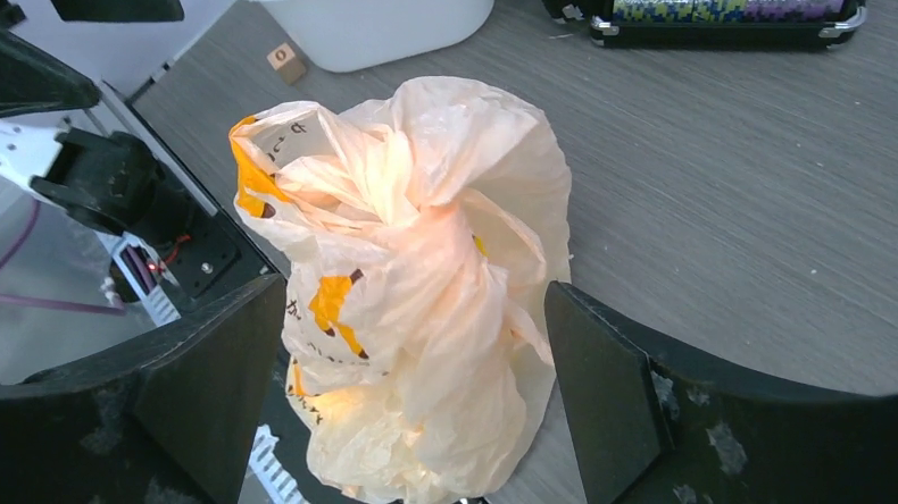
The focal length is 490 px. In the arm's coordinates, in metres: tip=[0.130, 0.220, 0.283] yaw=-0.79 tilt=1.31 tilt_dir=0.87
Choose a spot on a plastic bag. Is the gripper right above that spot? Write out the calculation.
Plastic bag: at (405, 192)
Where the gripper would land: (460, 333)
Gap right in the picture ≈ -0.014 m
Gap up in the picture ≈ 0.054 m
Picture right, in the arm's axes = (cos(yaw), sin(yaw)) = (cos(-0.79), sin(-0.79)) = (0.704, -0.710)
Picture up, in the arm's axes = (-sin(yaw), cos(yaw)) = (0.710, 0.704)
Move = gap right × picture right + gap up × picture up = -0.014 × (0.704, -0.710) + 0.054 × (0.710, 0.704) = (0.028, 0.048) m
New position = tip + move = (0.130, 0.220) + (0.028, 0.048) = (0.158, 0.268) m
Length of the move = √(0.028² + 0.048²) = 0.056 m
Lined up (within 0.02 m)? 0.056 ≥ 0.02, so no
